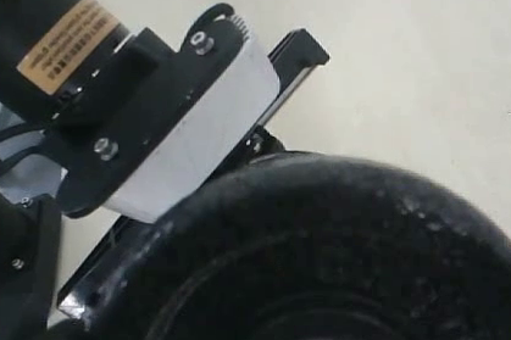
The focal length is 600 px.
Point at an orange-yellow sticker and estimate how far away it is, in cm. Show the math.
Position in the image: (49, 63)
Edge pixels: (33, 82), (101, 8)
Size in pixels = sqrt((101 - 33)**2 + (82 - 8)**2) = 100 px
True size ~ 3.6 cm
Distance = focal length * true size / size in pixels = 600 * 3.6 / 100 = 21.6 cm
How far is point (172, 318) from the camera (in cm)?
9.2
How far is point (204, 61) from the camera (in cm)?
17.0
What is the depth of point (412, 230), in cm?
9.0
